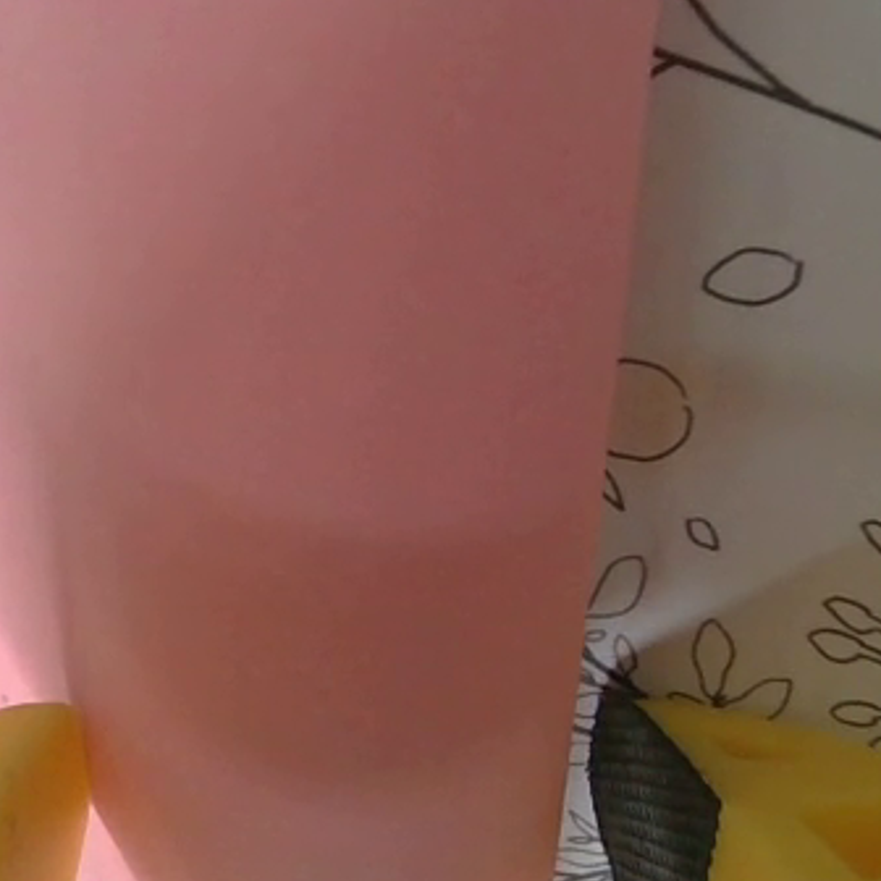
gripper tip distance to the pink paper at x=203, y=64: 63 mm
